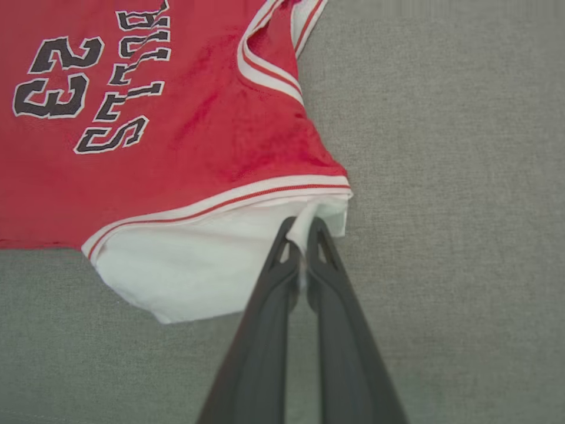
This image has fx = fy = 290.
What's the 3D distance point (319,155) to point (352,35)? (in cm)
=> 11.4 cm
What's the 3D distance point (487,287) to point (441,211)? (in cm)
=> 5.3 cm
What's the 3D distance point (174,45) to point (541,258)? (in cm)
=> 30.7 cm
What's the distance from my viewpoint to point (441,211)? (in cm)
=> 17.7 cm
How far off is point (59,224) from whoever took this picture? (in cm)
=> 21.8 cm
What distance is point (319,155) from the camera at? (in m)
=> 0.183 m
